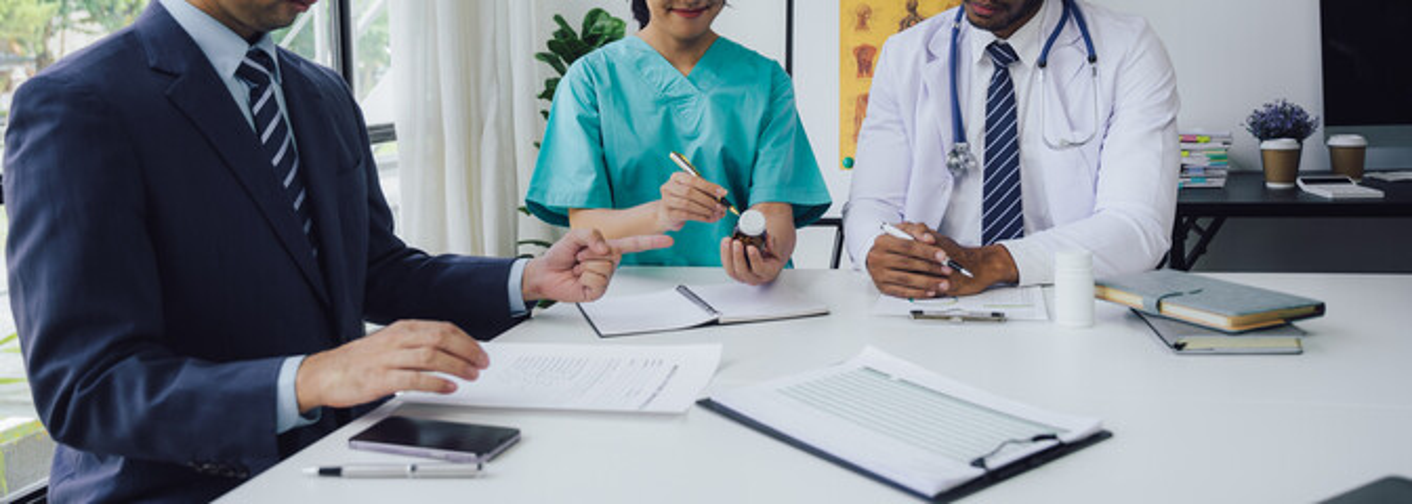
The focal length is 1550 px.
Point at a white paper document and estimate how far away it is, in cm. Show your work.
Location: (585, 376)
Edge pixels: (400, 393), (715, 372)
Span in pixels = sqrt((715 - 400)^2 + (393 - 372)^2) = 316 px
True span ≈ 31.1 cm
Depth = focal length * true span / span in pixels = 1550 * 31.1 / 316 = 152.5 cm
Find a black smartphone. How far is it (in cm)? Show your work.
Location: (435, 439)
Edge pixels: (351, 437), (517, 439)
Span in pixels = sqrt((517 - 351)^2 + (439 - 437)^2) = 166 px
True span ≈ 14.3 cm
Depth = focal length * true span / span in pixels = 1550 * 14.3 / 166 = 133.5 cm
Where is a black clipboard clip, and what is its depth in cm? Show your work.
Location: (959, 316)
Edge pixels: (912, 316), (1003, 316)
Span in pixels = 1003 - 912 = 91 px
True span ≈ 10.3 cm
Depth = focal length * true span / span in pixels = 1550 * 10.3 / 91 = 175.4 cm
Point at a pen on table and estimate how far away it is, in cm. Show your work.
Location: (396, 471)
Edge pixels: (305, 471), (480, 471)
Span in pixels = 480 - 305 = 175 px
True span ≈ 14.4 cm
Depth = focal length * true span / span in pixels = 1550 * 14.4 / 175 = 127.5 cm
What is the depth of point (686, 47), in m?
2.230
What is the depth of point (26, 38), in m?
2.397
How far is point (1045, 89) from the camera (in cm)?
220.2
